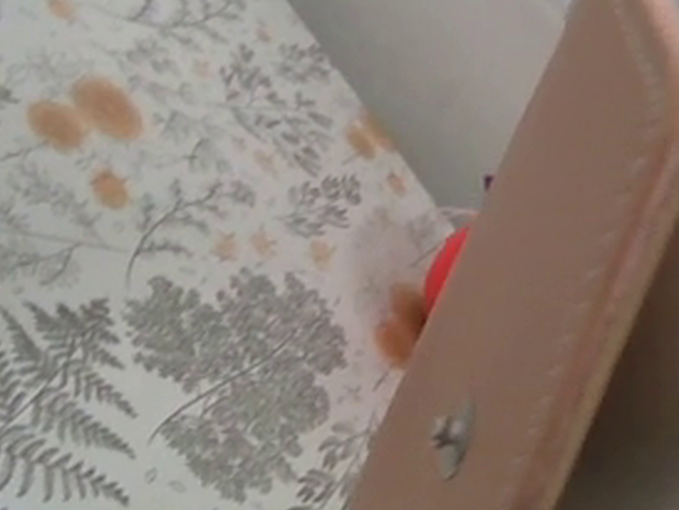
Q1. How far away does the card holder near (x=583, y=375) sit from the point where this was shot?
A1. Around 8.4cm.

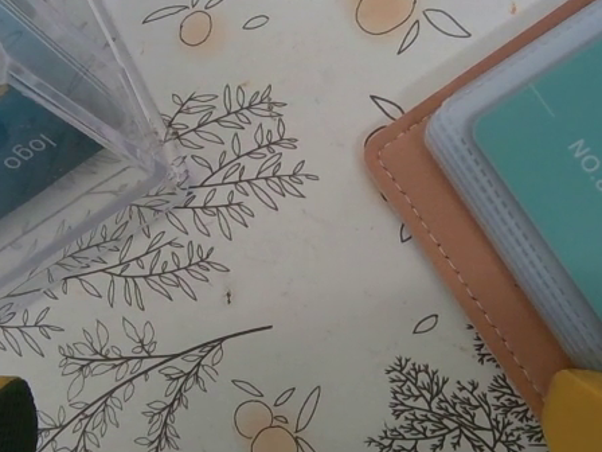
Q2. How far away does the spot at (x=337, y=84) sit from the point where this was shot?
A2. Around 11.2cm.

